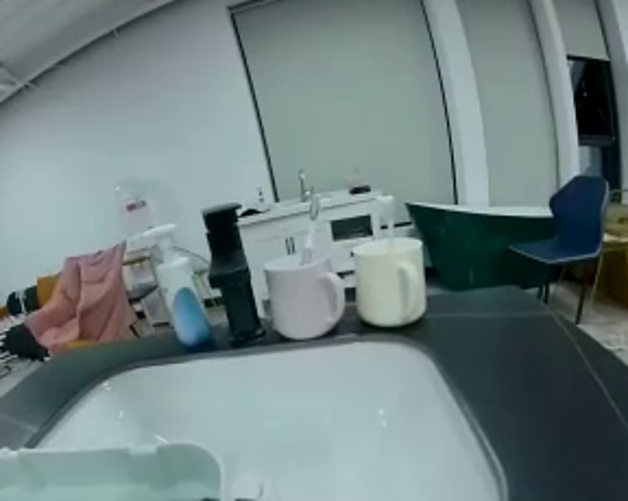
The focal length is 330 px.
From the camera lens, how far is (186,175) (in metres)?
2.819

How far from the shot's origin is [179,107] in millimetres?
2732

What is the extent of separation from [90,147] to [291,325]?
3292 millimetres

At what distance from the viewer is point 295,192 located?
2.976m

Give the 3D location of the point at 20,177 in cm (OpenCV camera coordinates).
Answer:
(-299.1, -99.0, 271.2)

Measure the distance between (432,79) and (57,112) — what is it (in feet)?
11.194

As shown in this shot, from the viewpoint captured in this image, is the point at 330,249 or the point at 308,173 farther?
the point at 308,173

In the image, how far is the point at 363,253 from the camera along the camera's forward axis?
1.325 ft

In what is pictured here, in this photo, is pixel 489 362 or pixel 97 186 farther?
pixel 97 186

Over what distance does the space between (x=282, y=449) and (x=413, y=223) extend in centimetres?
256.6

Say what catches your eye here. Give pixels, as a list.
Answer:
- tub [53,495]

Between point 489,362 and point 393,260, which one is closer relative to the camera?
point 489,362

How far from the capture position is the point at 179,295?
0.405 meters

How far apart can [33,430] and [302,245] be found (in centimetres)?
221.0

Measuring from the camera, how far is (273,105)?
285.4 cm

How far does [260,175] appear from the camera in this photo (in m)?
2.856

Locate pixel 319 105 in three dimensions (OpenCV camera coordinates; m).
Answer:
(0.075, -1.231, 2.867)

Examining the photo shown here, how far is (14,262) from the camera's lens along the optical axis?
2856 mm
